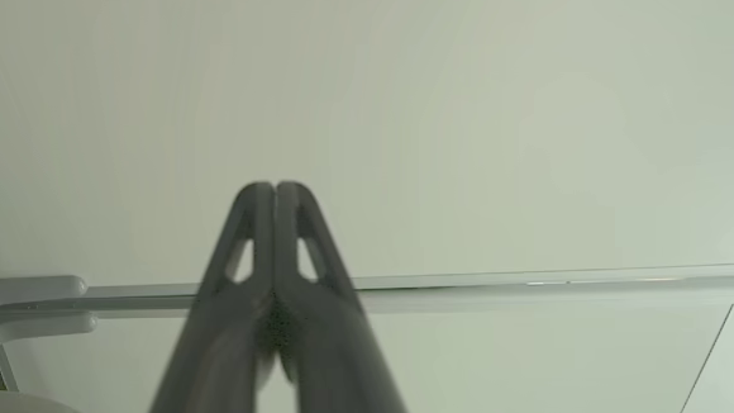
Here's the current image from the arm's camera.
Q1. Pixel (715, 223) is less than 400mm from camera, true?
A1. No

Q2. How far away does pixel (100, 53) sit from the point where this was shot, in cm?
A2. 65.9cm

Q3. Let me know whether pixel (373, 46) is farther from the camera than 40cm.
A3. Yes

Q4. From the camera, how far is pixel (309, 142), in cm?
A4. 77.1cm

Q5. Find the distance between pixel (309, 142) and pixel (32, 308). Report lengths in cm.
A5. 52.7cm

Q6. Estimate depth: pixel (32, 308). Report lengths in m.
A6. 0.915m

